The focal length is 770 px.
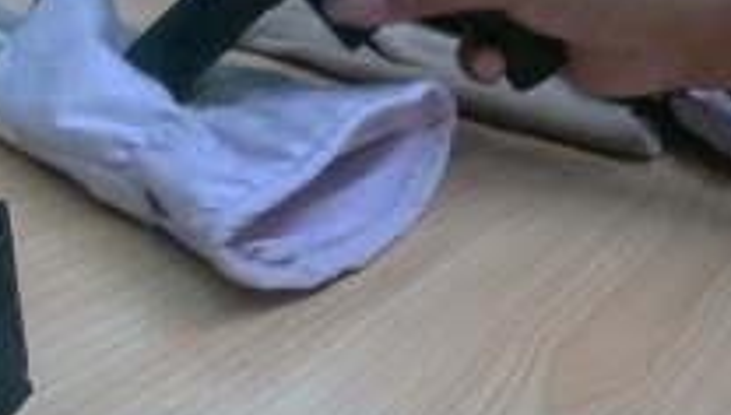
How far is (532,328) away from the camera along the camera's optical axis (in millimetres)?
217

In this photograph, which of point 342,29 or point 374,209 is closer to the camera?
point 374,209

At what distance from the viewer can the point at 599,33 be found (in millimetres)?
251

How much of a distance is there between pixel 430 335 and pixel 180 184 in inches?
3.13

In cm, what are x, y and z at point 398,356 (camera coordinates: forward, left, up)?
(19.9, -0.8, -3.9)

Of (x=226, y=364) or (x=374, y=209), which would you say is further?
(x=374, y=209)

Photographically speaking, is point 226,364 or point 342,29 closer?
point 226,364

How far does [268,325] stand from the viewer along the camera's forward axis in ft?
0.670

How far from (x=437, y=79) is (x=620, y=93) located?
0.104m

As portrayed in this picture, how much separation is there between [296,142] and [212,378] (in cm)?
7.3

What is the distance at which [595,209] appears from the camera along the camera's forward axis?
282mm

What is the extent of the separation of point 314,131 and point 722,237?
0.152m

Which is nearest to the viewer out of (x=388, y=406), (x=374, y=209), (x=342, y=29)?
(x=388, y=406)

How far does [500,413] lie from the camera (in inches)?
7.33

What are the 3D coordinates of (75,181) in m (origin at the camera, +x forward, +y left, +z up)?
(0.259, 0.101, 0.009)

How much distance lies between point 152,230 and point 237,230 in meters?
0.050

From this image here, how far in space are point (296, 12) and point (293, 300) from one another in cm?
22.9

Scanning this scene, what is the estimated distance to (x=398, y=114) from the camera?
0.239 m

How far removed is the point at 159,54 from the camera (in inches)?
10.00

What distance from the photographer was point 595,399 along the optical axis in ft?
0.638

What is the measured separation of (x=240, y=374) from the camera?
18.7cm

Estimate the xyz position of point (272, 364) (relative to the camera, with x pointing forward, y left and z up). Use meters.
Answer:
(0.191, 0.024, -0.039)

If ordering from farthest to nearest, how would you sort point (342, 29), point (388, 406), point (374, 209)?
point (342, 29)
point (374, 209)
point (388, 406)
